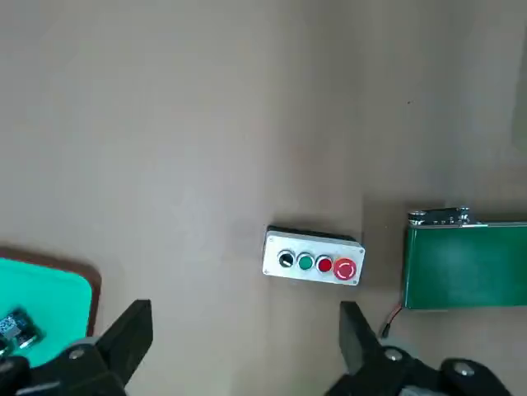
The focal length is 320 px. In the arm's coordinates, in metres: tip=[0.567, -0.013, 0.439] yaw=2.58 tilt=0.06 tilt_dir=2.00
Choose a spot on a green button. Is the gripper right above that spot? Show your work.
Green button: at (306, 261)
Where the gripper would land: (252, 192)
Error right in the picture ≈ 0.090 m
Error up in the picture ≈ -0.111 m
Picture right, in the arm's axes = (cos(yaw), sin(yaw)) = (cos(2.58), sin(2.58)) = (-0.846, 0.533)
Picture up, in the arm's axes = (-sin(yaw), cos(yaw)) = (-0.533, -0.846)
Move = error right × picture right + error up × picture up = 0.090 × (-0.846, 0.533) + (-0.111) × (-0.533, -0.846) = (-0.017, 0.142) m
Goal = tip + move = (0.567, -0.013) + (-0.017, 0.142) = (0.550, 0.129) m
Distance to move = √((-0.017)² + 0.142²) = 0.143 m
Lined up (within 0.02 m)? 0.143 ≥ 0.02, so no
